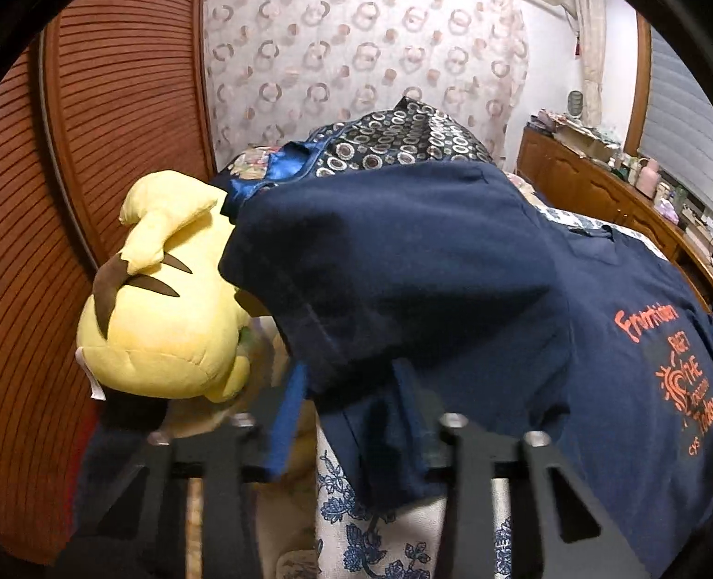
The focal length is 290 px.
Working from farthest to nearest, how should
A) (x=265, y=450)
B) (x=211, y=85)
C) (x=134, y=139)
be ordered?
(x=211, y=85) > (x=134, y=139) > (x=265, y=450)

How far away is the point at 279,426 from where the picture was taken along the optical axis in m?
0.07

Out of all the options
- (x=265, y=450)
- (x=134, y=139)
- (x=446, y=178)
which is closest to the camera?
(x=265, y=450)

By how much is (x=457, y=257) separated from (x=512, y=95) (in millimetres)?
2231

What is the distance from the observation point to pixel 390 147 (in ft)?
0.74

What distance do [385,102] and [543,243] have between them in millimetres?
1915

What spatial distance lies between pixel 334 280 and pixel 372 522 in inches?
4.28

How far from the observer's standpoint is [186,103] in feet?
2.26

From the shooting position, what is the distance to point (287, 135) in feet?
5.64

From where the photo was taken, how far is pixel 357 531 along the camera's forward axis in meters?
0.09

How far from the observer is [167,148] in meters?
0.64

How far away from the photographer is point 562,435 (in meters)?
0.10

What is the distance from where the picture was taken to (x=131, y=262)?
0.860 feet

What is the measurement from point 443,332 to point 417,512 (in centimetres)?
8.4

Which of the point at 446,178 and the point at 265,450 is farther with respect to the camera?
the point at 446,178

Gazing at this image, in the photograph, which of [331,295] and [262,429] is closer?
[262,429]

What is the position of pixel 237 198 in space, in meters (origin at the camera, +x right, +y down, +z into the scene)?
(-0.058, -0.045, 0.127)

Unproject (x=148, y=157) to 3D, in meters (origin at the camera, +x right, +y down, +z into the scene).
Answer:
(-0.550, -0.358, 0.552)

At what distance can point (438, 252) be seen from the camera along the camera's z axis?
11.7 cm

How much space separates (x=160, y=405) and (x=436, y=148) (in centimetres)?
48.3

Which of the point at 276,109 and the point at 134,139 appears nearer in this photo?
the point at 134,139

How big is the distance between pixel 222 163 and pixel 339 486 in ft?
7.24

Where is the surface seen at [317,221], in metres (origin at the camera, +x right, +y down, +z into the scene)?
(-0.016, -0.028, 0.113)
